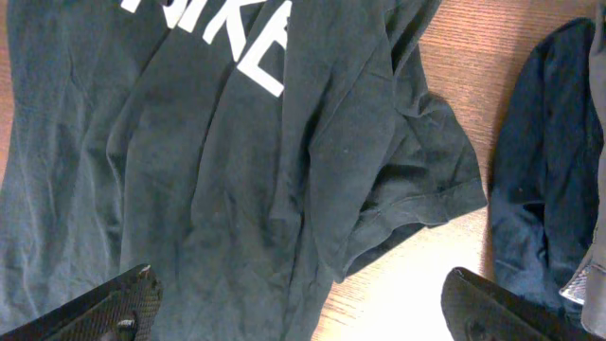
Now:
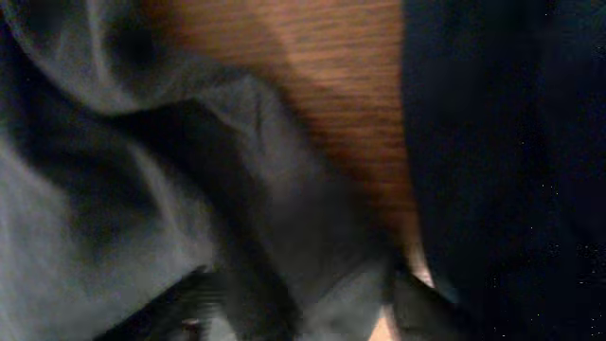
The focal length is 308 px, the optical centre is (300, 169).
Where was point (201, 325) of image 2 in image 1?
on the gripper
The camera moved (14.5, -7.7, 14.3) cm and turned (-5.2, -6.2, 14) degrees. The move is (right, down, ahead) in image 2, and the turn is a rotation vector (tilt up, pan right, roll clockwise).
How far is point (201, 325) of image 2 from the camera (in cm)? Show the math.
Match in image 1: it moves with the camera, so can't triangulate
Estimated depth ~ 8.4 cm
